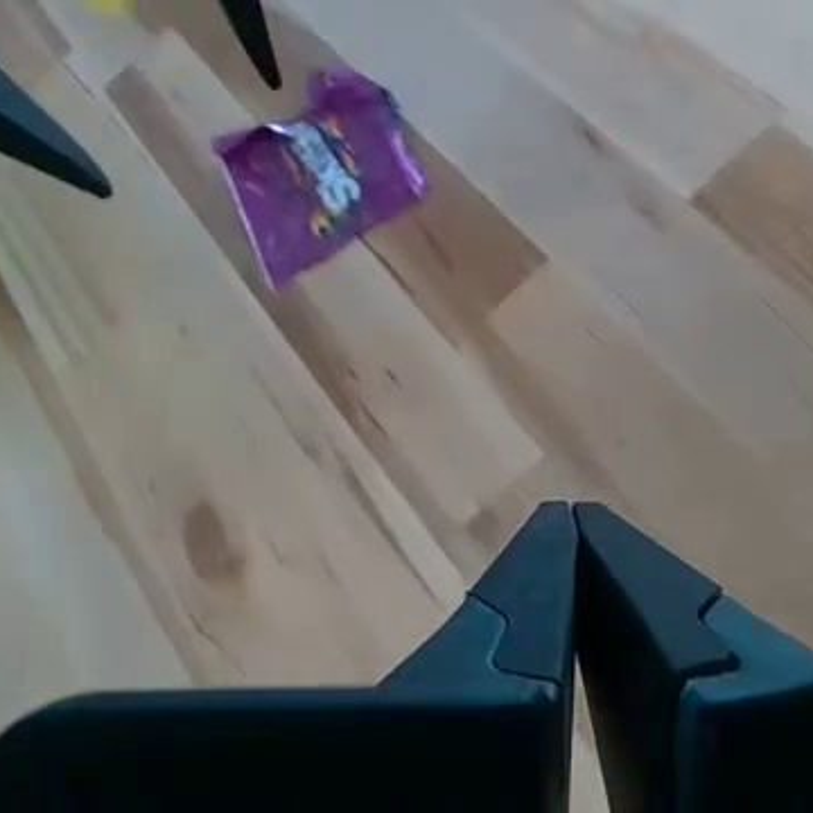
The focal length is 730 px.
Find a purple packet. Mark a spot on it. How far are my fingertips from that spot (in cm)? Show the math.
Where the fingertips would meet: at (584, 533), depth: about 10.9 cm
Purple packet: at (326, 172), depth: about 27.7 cm
Ahead = object depth - fingertip depth = 27.7 - 10.9 = 16.8 cm
Right of the fingertips: about -8.2 cm
Down from the fingertips: about -10.8 cm
Distance = sqrt(ahead^2 + right^2 + down^2) = sqrt(16.8^2 + (-8.2)^2 + (-10.8)^2) = 21.6 cm
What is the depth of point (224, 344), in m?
0.276
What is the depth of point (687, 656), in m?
0.063
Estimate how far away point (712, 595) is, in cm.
7.5
